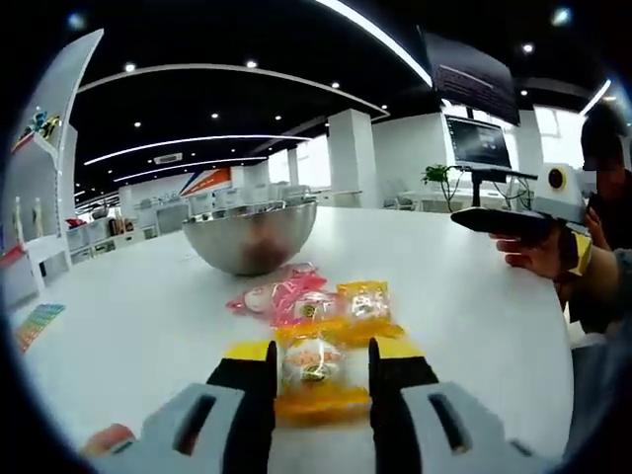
Camera-wise, the white table located at column 474, row 306 or the monitor located at column 479, row 144, which is closer? Looks like the white table.
Distance of the steel bowl located at column 251, row 237 from the lens? [cm] No need to be exact. Close to 21 centimeters.
In the actual world, the monitor located at column 479, row 144 is how far from the white table located at column 474, row 306? [cm] No need to be exact. About 88 centimeters.
Estimate the camera's range to the pink packet located at column 272, row 296. [cm] No need to be exact. About 17 centimeters from the camera.
Checking: how far is the pink packet located at column 272, row 296 from the steel bowl located at column 251, row 237? [cm] No need to be exact. Just about 7 centimeters.
Tell me the distance from the viewpoint to point column 323, row 202. [cm] No need to be exact. I'd estimate 308 centimeters.
